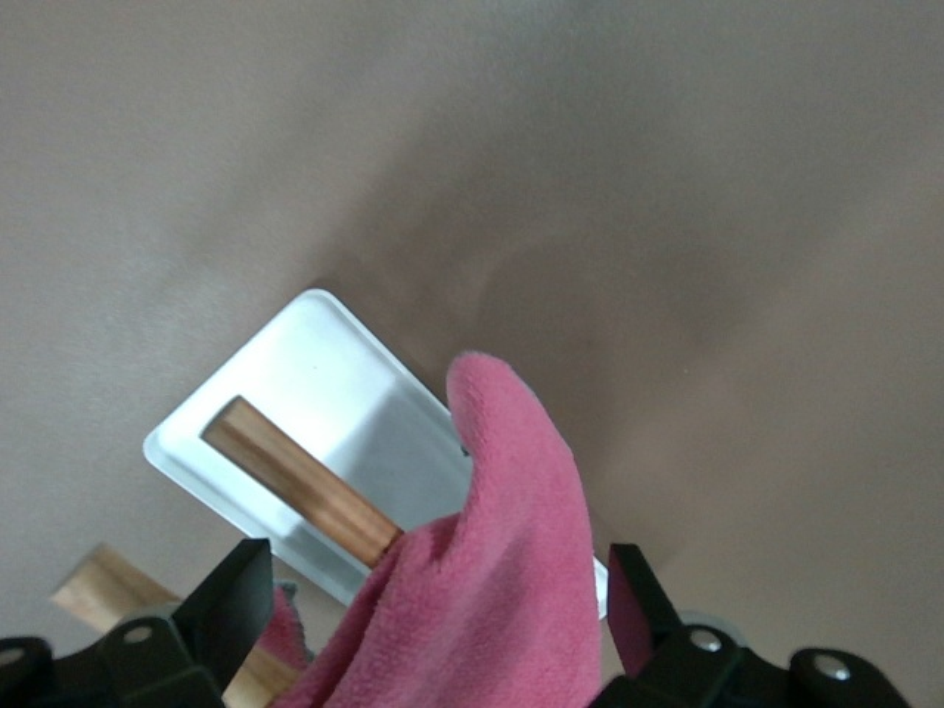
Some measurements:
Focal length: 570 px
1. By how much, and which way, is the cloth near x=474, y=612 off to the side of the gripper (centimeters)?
Right by 1.0 cm.
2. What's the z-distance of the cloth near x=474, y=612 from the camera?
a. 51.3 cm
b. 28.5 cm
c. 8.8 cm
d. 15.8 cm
d
